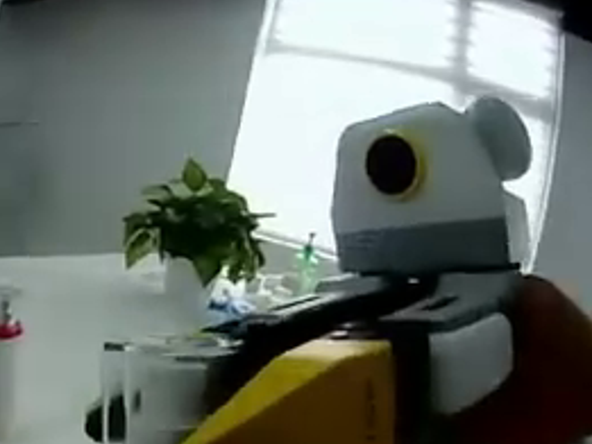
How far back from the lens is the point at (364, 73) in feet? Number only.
8.7
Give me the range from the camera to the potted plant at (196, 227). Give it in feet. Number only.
3.9
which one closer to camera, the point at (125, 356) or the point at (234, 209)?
point at (125, 356)
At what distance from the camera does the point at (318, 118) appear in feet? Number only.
8.9
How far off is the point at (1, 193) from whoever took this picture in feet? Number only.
10.3
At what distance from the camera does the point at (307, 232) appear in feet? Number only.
8.7
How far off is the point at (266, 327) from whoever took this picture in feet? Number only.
0.5
